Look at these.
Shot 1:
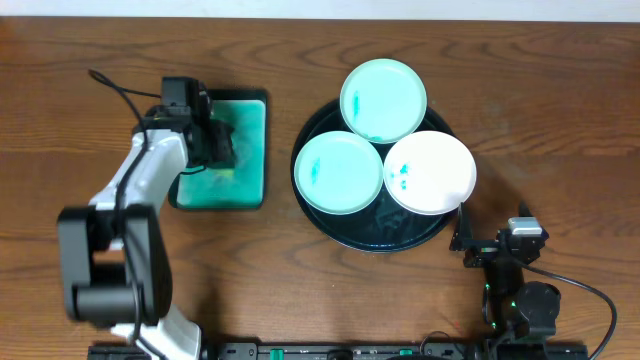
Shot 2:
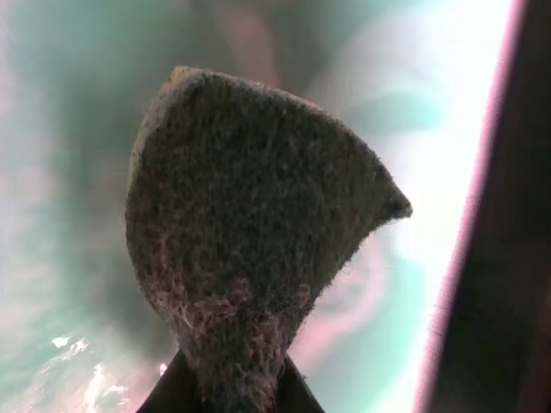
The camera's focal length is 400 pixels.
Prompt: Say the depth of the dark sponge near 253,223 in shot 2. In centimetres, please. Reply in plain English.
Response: Depth: 7.0 centimetres.

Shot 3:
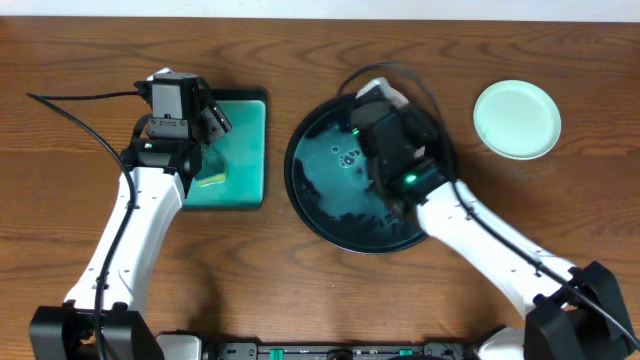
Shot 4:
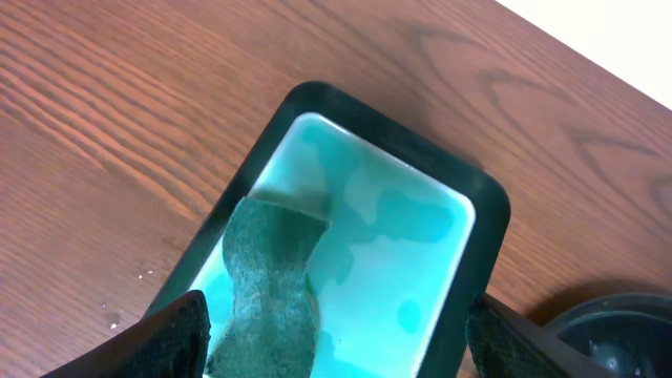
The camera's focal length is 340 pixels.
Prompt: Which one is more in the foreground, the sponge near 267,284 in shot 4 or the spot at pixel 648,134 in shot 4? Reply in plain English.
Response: The sponge near 267,284 in shot 4 is closer to the camera.

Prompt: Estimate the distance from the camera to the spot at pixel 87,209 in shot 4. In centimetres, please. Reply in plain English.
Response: Approximately 23.4 centimetres.

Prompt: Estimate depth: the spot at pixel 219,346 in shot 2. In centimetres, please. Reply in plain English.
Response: Looks like 6.6 centimetres.

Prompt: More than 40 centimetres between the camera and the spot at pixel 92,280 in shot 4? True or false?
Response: false

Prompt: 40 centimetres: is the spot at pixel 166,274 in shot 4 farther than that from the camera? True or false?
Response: false

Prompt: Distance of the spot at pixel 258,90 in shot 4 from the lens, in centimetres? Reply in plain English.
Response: Approximately 28.1 centimetres.

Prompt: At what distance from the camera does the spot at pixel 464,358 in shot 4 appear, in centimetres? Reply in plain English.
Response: It's about 26.0 centimetres away.

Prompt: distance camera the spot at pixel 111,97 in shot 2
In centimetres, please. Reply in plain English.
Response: 12.2 centimetres.

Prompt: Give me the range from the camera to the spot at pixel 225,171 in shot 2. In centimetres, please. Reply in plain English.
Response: It's 7.0 centimetres away.

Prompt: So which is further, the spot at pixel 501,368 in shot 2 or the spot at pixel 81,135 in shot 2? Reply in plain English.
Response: That would be the spot at pixel 501,368 in shot 2.

